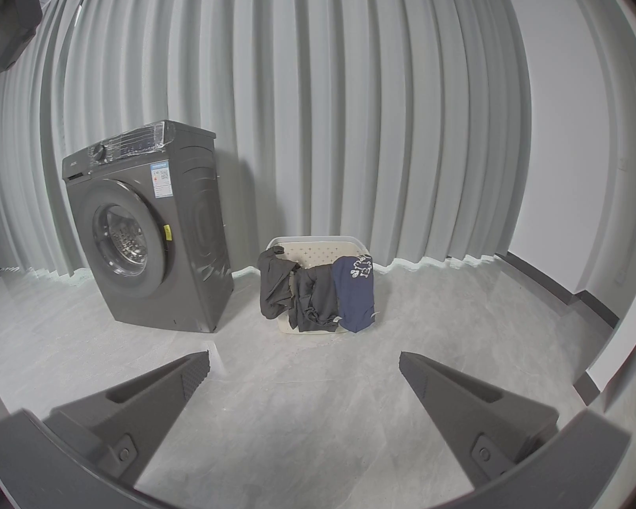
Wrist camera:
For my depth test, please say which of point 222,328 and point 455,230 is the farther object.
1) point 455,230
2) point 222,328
1

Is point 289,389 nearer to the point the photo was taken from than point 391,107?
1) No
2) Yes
2

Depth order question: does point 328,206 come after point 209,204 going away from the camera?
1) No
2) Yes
2

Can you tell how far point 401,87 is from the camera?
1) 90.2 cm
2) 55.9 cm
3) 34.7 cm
1

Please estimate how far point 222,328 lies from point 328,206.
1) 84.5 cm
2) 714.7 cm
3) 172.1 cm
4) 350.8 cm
1

